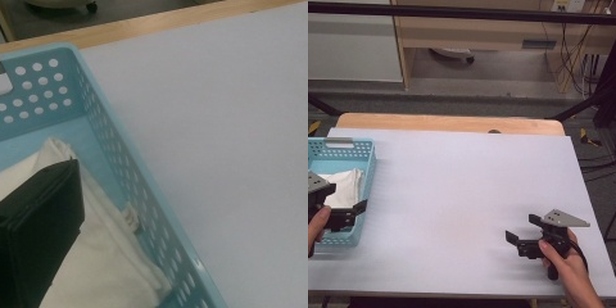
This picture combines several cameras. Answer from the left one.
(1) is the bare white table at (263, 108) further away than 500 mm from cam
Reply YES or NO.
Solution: NO.
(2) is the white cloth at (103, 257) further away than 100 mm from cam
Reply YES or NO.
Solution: YES.
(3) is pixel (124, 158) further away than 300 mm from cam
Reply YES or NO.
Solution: NO.
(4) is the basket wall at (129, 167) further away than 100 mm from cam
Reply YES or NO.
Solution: YES.
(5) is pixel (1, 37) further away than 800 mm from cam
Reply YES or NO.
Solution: YES.
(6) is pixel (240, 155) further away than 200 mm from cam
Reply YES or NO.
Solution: YES.
